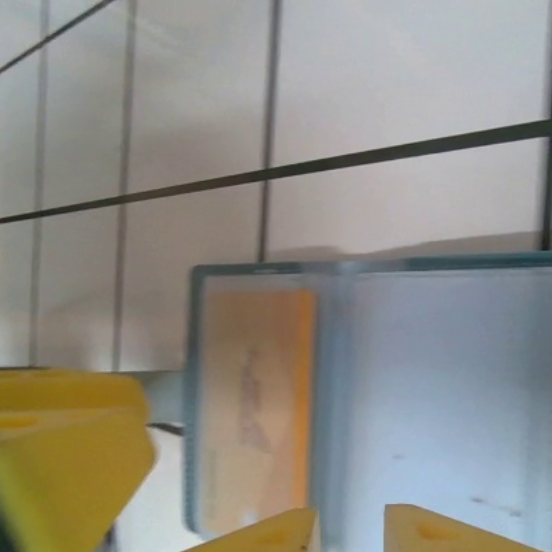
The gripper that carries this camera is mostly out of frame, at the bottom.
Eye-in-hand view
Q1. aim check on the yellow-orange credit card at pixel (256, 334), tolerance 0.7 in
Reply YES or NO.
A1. NO.

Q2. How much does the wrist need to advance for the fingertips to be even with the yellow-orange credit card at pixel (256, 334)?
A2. ~3.6 in.

